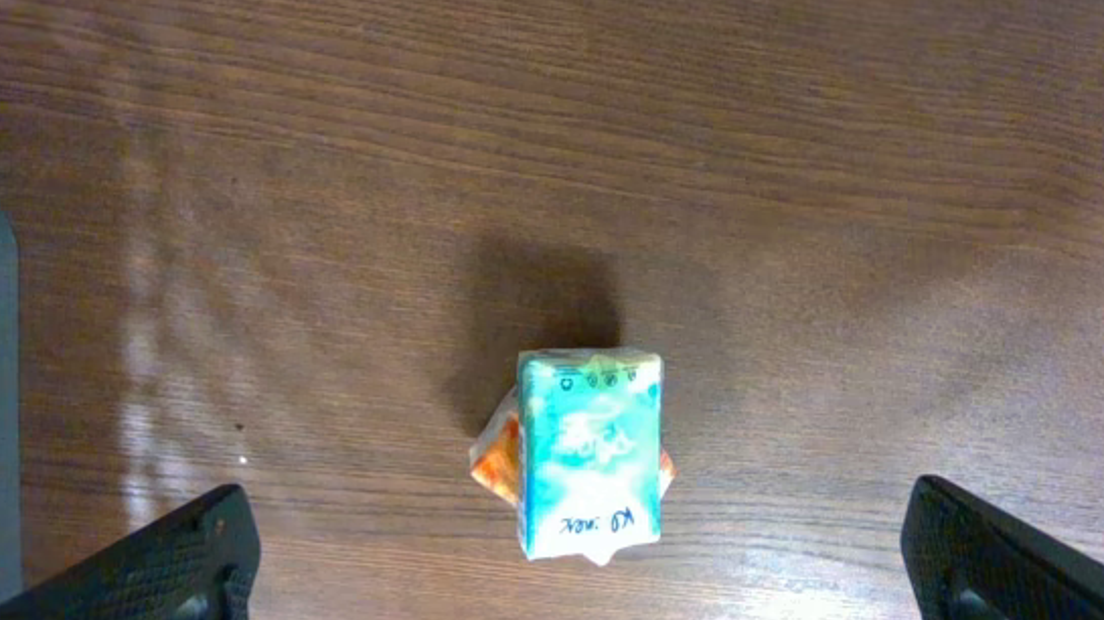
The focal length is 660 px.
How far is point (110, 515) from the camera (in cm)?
29.2
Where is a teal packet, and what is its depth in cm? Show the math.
Location: (590, 388)
Endpoints: (590, 349), (590, 558)
Size in pixels = 558 - 349 = 209 px
Physical size ≈ 8.0 cm
Depth = focal length × physical size / size in pixels = 660 × 8.0 / 209 = 25.3 cm
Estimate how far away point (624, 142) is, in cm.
26.4
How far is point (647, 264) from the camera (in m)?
0.276
